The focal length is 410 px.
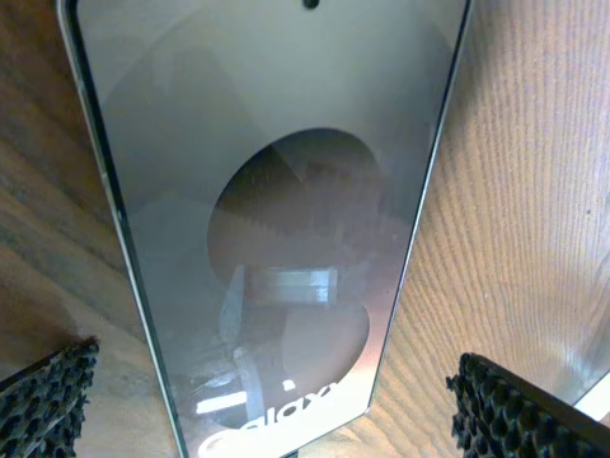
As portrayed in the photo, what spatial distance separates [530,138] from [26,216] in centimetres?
15.6

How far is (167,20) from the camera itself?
0.201 ft

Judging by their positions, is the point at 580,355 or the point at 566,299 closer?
the point at 566,299

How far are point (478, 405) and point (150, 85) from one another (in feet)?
0.289

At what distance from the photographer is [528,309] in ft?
0.842

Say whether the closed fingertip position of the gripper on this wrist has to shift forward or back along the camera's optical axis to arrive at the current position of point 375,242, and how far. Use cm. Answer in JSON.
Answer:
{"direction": "forward", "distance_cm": 2.3}

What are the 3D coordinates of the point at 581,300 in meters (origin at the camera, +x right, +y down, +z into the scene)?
(0.200, 0.052, 0.313)

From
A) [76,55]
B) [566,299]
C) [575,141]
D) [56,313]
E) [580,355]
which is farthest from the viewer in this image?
[580,355]

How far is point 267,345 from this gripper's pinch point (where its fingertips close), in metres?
0.022

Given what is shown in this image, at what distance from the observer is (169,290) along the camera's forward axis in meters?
0.088

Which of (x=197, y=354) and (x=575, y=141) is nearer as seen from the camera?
(x=197, y=354)

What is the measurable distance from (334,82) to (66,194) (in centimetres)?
5.5

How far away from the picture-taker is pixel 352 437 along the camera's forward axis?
21.3cm

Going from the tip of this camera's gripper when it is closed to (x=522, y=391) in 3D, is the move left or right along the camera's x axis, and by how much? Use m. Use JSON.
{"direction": "right", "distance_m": 0.047}

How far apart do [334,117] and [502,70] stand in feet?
0.216

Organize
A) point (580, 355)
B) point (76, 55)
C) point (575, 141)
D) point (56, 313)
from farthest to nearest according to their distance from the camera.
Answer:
point (580, 355), point (575, 141), point (56, 313), point (76, 55)

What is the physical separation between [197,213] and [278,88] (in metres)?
0.029

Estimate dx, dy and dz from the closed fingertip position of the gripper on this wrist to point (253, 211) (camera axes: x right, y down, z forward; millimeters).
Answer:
(-3, -38, -6)

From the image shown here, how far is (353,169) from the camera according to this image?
0.099m

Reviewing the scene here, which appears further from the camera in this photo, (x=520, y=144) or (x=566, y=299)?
(x=566, y=299)

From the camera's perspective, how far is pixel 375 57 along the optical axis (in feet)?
0.277

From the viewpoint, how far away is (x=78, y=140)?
2.68 inches

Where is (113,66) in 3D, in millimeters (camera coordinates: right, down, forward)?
(-29, -25, 61)

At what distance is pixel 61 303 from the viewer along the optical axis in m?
0.082

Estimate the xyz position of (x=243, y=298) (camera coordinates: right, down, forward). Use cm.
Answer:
(-1.5, 1.7, 10.1)

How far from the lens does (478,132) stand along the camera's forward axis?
0.435 ft
